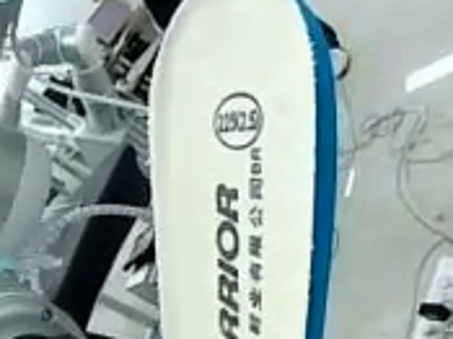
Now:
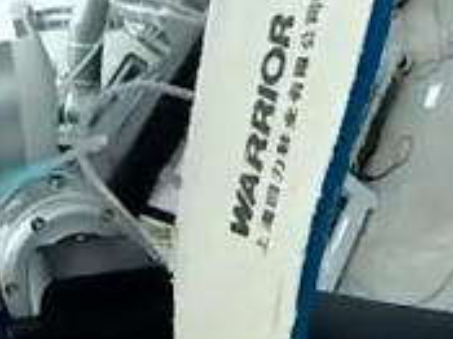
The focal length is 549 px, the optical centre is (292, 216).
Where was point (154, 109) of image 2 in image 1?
[84, 233]
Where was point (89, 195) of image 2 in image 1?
moved
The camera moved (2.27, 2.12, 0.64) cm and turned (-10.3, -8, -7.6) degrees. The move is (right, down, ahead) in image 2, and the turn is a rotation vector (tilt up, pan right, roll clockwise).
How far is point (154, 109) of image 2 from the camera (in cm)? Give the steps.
Match in image 1: (84, 233)
Lens distortion: too large to triangulate
Depth by eye: about 127.8 cm
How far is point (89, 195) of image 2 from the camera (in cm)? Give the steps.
Match in image 1: it moved, so can't triangulate
Depth by eye: about 34.9 cm
